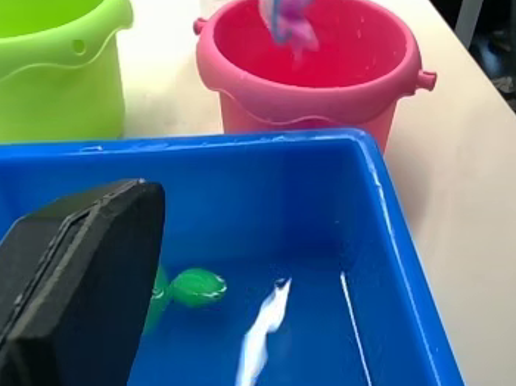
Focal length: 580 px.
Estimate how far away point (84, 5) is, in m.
0.33
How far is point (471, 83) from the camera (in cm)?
43.6
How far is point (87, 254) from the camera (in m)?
0.07
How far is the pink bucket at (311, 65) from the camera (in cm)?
27.2
